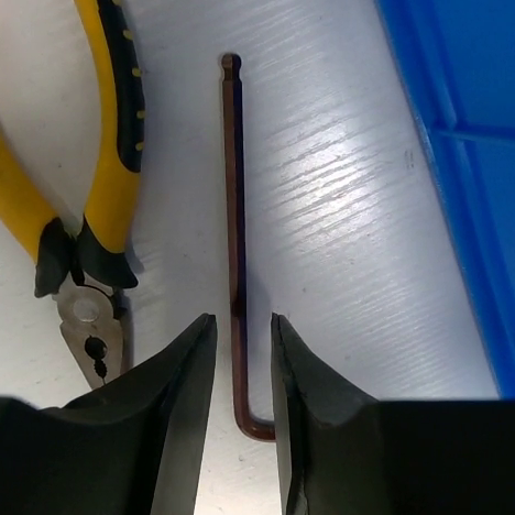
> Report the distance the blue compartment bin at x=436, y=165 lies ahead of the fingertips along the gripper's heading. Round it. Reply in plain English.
The fingertips would draw level with the blue compartment bin at x=436, y=165 after a forward move of 4cm.
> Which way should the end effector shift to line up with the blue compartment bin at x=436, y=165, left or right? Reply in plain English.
Relative to the gripper, the blue compartment bin at x=436, y=165 is on the right.
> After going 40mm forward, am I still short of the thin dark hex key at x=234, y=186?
No.
